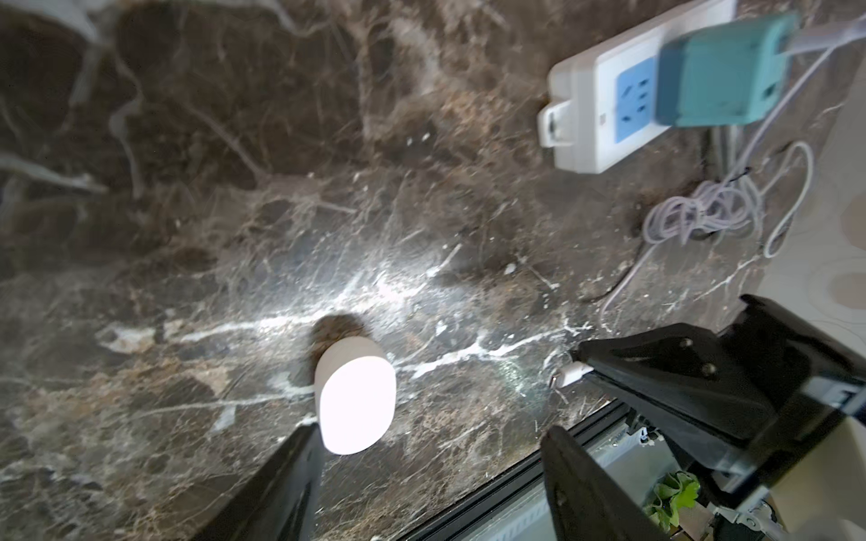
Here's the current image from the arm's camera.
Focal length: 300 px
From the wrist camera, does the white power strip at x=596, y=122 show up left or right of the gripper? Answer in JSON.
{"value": "right"}

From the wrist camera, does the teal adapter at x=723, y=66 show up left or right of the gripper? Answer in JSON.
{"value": "right"}

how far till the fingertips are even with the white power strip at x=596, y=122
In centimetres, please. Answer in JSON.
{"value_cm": 11.6}

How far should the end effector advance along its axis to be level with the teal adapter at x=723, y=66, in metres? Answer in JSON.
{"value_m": 0.110}

